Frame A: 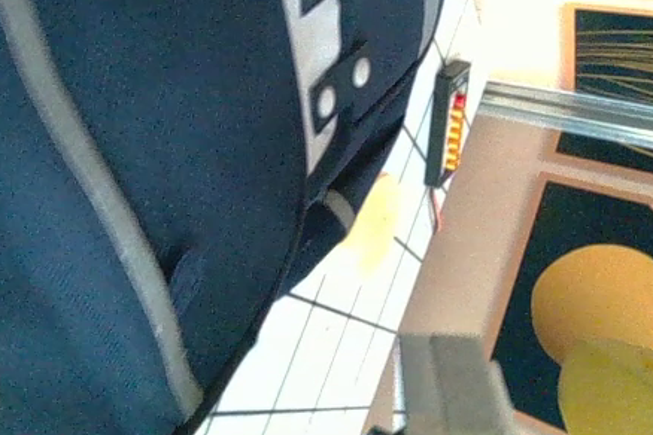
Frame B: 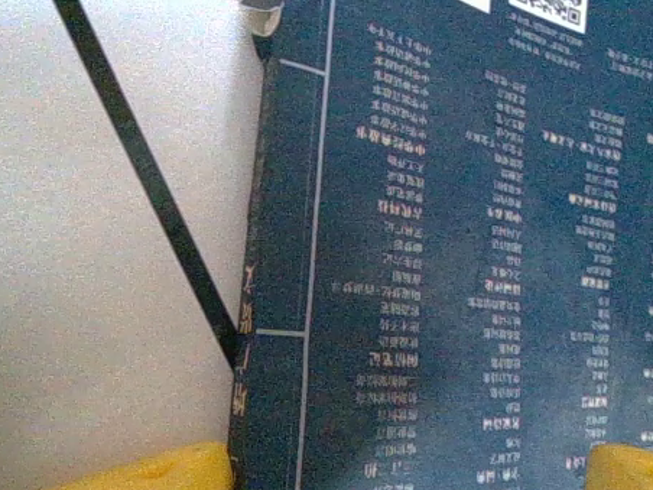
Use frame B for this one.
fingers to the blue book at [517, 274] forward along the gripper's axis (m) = 0.05
